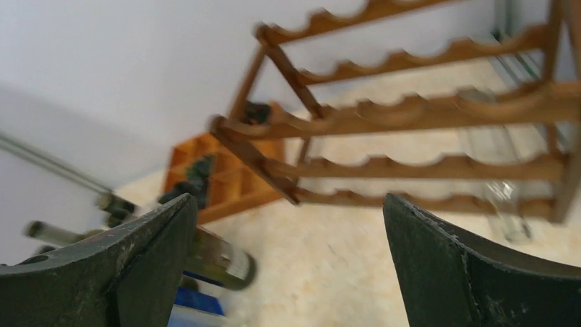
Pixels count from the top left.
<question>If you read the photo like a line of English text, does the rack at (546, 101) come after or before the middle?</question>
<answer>after</answer>
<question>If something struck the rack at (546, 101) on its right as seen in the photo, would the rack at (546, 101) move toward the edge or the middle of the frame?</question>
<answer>the middle</answer>
